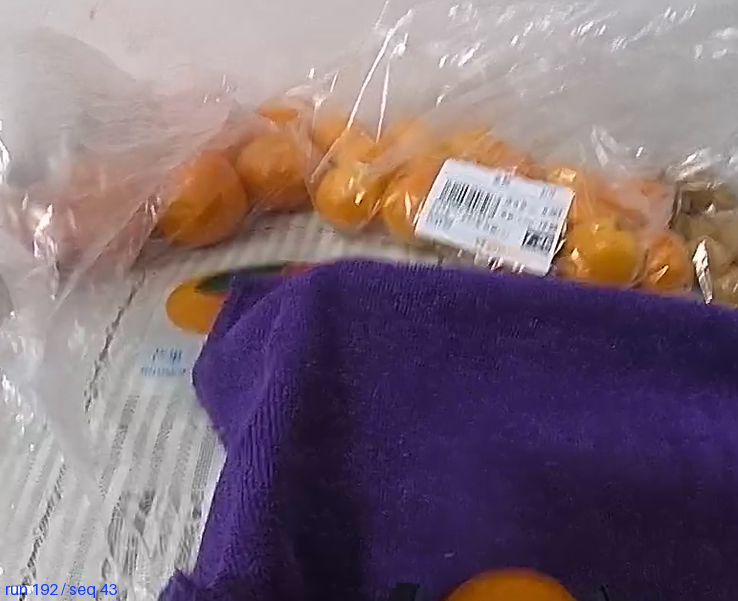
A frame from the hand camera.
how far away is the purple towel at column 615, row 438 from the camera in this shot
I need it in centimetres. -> ~17 cm
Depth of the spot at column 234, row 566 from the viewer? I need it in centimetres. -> ~10 cm
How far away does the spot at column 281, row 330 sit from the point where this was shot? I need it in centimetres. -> ~16 cm
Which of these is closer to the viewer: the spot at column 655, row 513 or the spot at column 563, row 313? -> the spot at column 655, row 513
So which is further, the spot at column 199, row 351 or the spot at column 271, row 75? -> the spot at column 271, row 75
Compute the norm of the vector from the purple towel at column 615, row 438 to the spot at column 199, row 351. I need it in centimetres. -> ~14 cm
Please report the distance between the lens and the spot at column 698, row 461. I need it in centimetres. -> ~16 cm
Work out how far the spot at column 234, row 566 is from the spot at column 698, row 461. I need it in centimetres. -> ~15 cm
